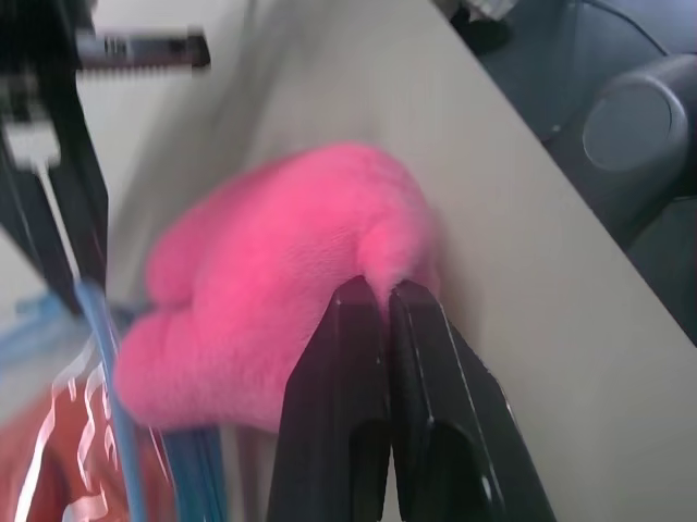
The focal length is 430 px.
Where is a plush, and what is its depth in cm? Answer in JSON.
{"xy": [243, 276], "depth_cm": 10.1}
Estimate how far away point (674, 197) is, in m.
0.304
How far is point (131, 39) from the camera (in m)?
0.157
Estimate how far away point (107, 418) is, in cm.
13.1
